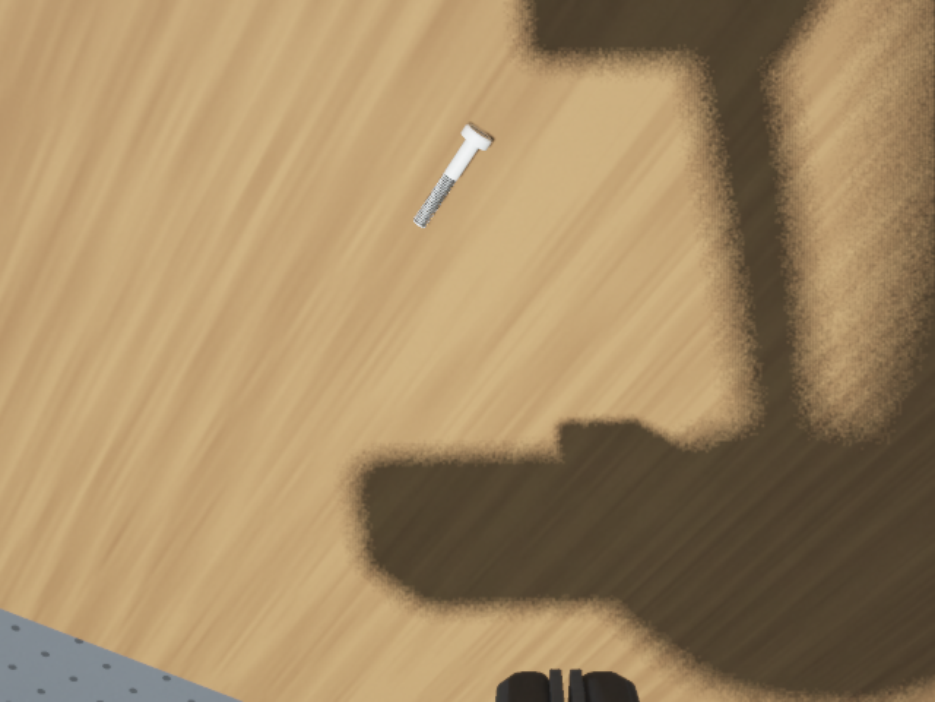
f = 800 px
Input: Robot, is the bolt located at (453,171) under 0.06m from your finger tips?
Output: nope
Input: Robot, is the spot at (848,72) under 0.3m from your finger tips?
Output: yep
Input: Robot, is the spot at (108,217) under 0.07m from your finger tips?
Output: nope
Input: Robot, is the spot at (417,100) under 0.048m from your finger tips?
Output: nope
